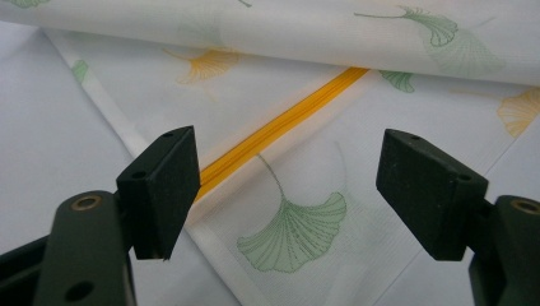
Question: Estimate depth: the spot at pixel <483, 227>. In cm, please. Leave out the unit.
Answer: 6.9

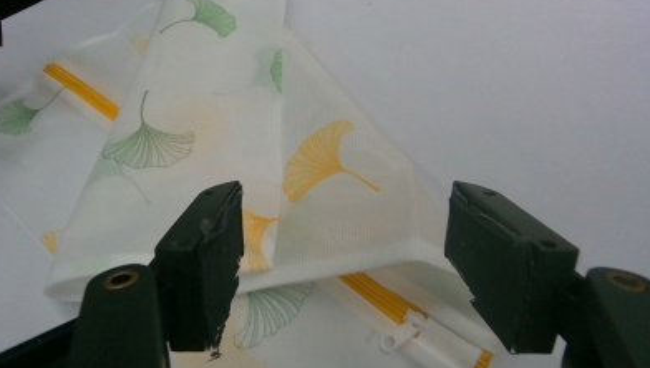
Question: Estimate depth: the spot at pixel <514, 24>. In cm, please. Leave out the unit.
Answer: 29.1

